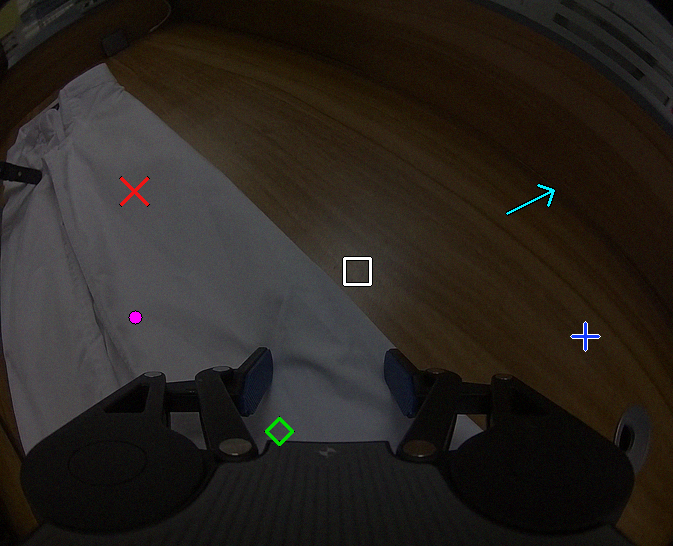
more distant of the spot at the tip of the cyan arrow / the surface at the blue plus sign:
The spot at the tip of the cyan arrow
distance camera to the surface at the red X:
8.4 in
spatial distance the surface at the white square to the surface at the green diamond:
4.0 in
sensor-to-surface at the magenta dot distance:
6.6 in
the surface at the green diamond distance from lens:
5.2 in
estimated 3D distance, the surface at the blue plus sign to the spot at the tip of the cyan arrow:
5.3 in
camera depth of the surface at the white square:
7.4 in
